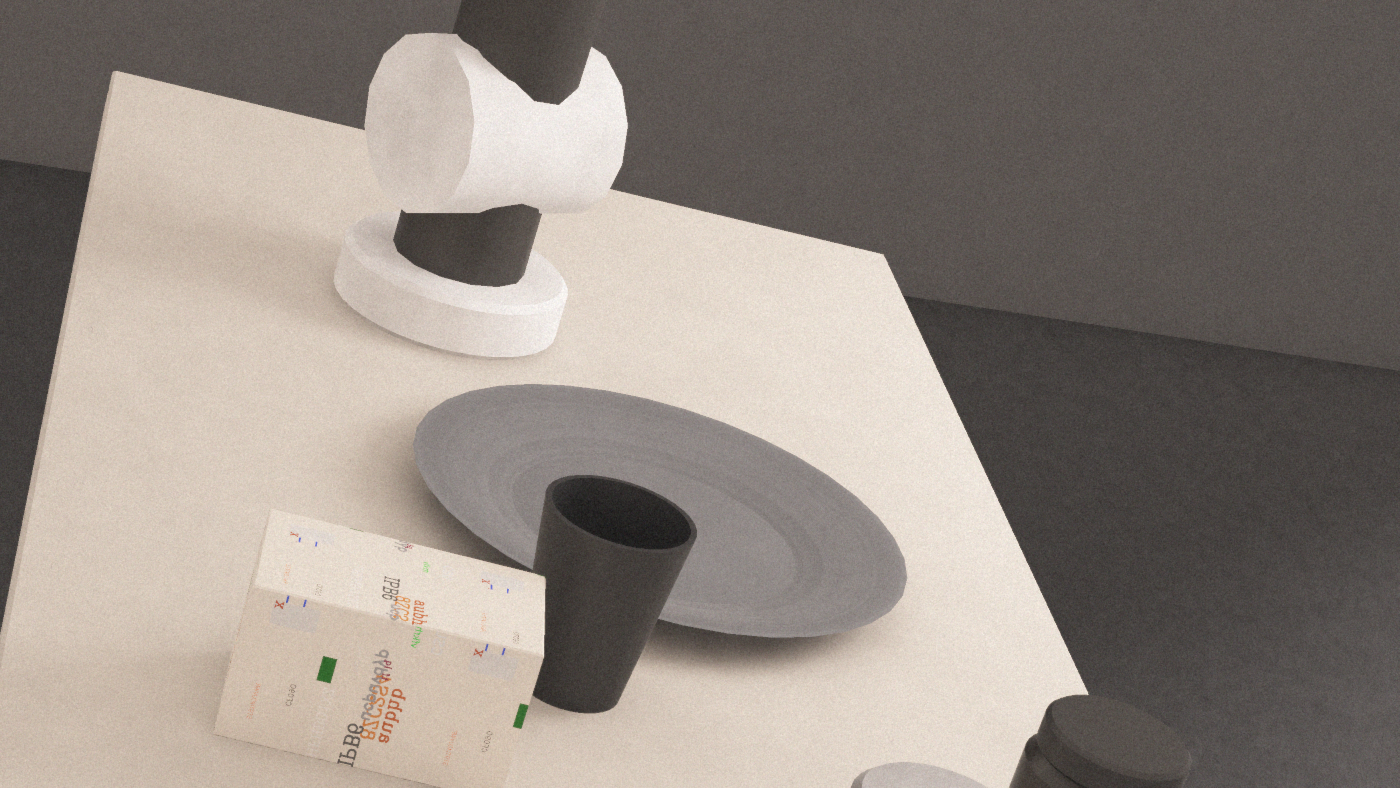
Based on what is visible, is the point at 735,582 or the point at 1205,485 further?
the point at 1205,485

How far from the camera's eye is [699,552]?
153.2 cm

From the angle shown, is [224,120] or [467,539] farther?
[224,120]

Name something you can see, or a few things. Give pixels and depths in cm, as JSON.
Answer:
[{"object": "box", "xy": [383, 655], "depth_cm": 122.7}, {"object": "cup", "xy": [603, 584], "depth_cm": 131.3}]

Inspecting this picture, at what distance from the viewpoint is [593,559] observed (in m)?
1.31

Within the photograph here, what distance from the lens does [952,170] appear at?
4420 millimetres

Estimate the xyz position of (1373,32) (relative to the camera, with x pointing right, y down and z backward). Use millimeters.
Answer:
(1036, -556, -4555)

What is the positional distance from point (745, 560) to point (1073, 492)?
2.47 metres

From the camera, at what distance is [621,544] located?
137.4cm

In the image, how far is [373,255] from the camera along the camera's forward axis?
169.1 cm

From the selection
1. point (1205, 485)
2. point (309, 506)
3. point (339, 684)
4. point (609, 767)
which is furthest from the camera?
point (1205, 485)

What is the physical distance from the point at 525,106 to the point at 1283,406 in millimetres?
3066

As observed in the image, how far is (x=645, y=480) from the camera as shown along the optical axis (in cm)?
159.5

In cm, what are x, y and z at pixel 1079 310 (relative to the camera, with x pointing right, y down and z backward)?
(59.1, -13.0, -461.4)

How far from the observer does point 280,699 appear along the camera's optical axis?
4.047 ft

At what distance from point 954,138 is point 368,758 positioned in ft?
10.62

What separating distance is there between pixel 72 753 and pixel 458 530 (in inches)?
12.81

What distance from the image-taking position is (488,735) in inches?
48.98
